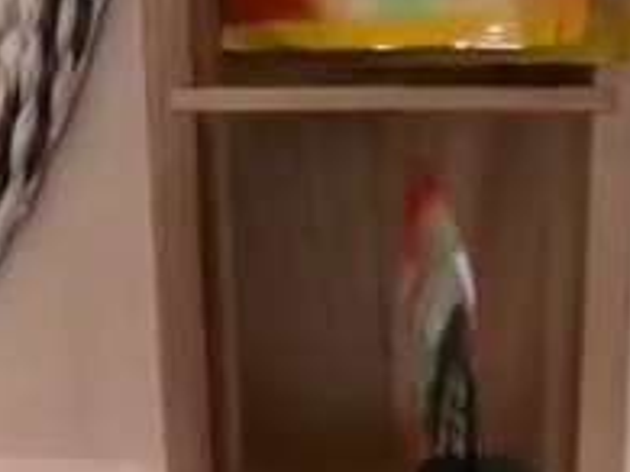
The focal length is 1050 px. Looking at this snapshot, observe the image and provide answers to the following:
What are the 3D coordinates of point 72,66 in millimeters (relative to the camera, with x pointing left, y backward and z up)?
(48, -213, 33)

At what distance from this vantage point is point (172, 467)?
170 millimetres

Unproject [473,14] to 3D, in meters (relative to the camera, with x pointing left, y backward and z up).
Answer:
(-0.025, -0.166, 0.034)

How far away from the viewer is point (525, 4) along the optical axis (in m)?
0.162

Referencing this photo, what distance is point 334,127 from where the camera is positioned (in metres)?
0.203

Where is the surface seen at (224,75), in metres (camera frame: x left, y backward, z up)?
(0.015, -0.181, 0.027)

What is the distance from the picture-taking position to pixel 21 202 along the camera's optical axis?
217 mm

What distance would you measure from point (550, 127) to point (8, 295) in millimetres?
116

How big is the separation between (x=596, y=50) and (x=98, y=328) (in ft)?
0.386

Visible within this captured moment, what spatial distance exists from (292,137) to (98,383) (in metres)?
0.068

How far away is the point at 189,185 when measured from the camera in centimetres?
17.0

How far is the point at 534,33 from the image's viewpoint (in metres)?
0.163

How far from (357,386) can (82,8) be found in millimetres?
92

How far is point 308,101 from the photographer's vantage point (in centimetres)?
17.2

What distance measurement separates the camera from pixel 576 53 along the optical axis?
162mm

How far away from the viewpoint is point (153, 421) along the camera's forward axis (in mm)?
223
